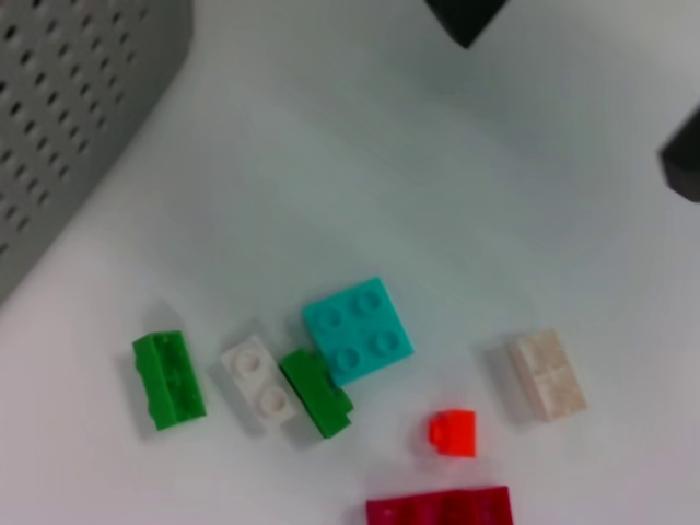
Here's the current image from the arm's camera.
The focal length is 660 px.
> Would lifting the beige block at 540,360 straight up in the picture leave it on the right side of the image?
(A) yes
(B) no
A
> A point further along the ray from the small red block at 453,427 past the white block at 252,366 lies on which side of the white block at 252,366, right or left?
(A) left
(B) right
A
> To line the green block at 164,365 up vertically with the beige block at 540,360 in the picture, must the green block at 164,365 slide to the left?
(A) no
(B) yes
A
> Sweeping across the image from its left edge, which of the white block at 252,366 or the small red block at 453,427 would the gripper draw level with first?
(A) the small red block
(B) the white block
B
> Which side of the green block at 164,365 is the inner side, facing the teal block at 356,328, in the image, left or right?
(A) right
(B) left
A
